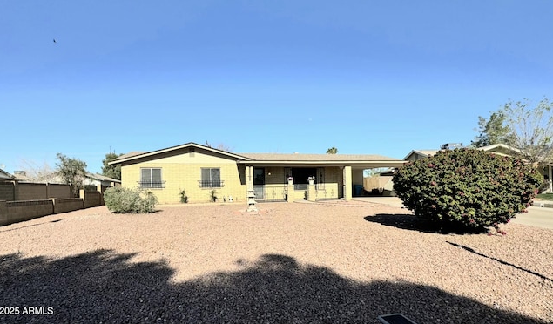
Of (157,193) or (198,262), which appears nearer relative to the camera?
(198,262)

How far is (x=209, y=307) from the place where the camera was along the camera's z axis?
368 cm

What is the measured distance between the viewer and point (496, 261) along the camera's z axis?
548 centimetres

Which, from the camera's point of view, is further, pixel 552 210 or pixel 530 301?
pixel 552 210

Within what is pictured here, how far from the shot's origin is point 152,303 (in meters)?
3.78

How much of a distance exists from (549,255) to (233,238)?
666 cm

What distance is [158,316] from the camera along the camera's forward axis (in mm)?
3455

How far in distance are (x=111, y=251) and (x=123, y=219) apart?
18.9ft

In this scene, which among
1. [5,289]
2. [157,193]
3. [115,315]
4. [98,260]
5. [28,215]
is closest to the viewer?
[115,315]

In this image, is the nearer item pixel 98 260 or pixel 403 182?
pixel 98 260

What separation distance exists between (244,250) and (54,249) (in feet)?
14.3

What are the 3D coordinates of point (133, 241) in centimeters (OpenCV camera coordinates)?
(-352, 197, 742)

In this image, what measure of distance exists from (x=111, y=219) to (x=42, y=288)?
319 inches

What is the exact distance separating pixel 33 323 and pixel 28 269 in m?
2.58

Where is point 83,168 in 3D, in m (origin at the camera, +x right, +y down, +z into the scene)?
(-13.64, 0.47, 21.22)

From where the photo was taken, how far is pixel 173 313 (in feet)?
11.6

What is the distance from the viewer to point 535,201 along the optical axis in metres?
17.7

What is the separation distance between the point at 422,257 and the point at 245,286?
3569mm

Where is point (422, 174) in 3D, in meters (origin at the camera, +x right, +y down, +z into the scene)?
(3.89, 0.34, 7.99)

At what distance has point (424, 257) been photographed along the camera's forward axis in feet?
19.0

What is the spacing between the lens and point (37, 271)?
5.19 m

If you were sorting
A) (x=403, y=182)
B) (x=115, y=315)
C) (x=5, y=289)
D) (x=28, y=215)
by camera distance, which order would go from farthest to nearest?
(x=28, y=215)
(x=403, y=182)
(x=5, y=289)
(x=115, y=315)

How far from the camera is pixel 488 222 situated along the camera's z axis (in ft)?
24.1
